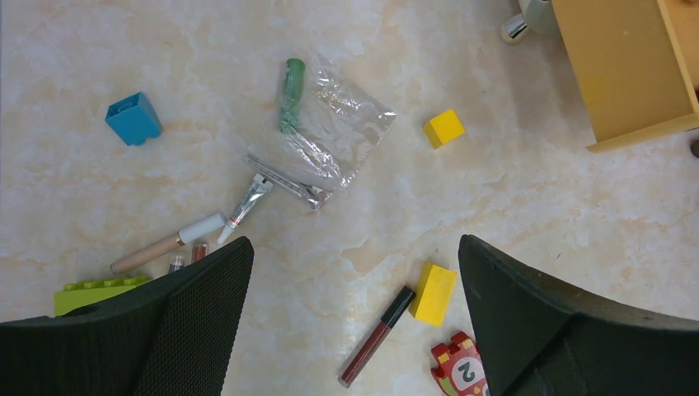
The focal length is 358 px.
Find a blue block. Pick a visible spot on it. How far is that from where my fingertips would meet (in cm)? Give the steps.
Where the fingertips would meet: at (355, 244), depth ≈ 14.9 cm
Blue block: at (133, 118), depth ≈ 30.4 cm
Ahead = object depth - fingertip depth = 30.4 - 14.9 = 15.5 cm
Right of the fingertips ≈ -19.1 cm
Down from the fingertips ≈ -8.8 cm
Straight-line distance = √(ahead² + right² + down²) = √(15.5² + (-19.1)² + (-8.8)²) = 26.1 cm
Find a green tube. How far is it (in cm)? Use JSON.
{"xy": [291, 92], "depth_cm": 32.7}
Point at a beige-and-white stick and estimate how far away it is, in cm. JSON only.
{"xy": [170, 243], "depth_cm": 31.2}
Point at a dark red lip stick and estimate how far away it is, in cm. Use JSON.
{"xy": [377, 338], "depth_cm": 31.7}
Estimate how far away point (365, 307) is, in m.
0.330
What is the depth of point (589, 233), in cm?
35.0
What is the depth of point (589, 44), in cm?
23.3
